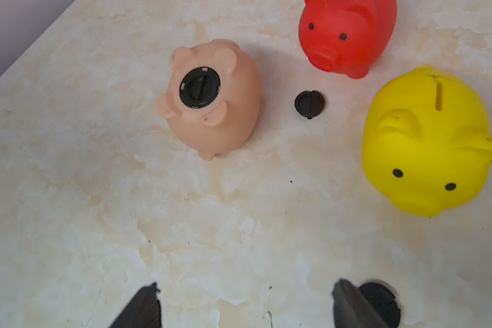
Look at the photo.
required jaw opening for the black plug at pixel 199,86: 4.2 centimeters
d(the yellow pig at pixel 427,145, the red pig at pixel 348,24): 14.5 centimeters
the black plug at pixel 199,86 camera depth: 33.2 centimeters
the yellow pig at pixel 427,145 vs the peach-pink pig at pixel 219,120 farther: the peach-pink pig
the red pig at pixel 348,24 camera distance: 33.5 centimeters
